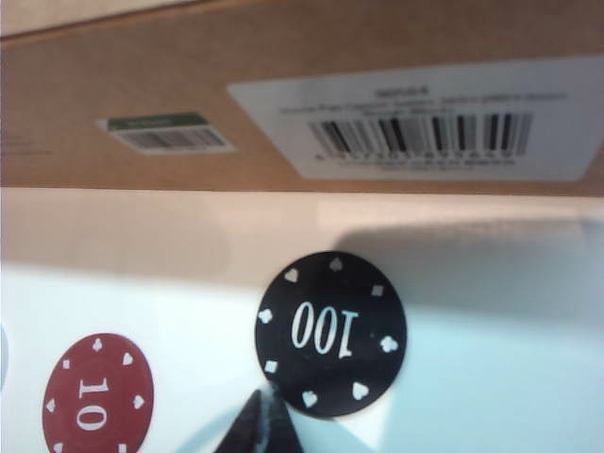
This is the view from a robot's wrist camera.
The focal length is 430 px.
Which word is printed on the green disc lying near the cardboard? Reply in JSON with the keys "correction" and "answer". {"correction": "There is no green disc; the discs with printing are black and red, and they show numbers", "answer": null}
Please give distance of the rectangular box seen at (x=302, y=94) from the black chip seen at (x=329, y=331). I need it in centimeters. 6.0 centimetres
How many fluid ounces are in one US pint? 16 fluid ounces
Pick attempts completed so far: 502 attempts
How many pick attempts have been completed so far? So far, 502 pick attempts have been completed.
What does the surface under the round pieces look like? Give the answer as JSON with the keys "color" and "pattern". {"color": "white", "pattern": "plain"}
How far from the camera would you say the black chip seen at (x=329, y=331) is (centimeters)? 10.7 centimetres
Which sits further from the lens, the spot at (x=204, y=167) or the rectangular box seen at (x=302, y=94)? the spot at (x=204, y=167)
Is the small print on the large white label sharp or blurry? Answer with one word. Blurry
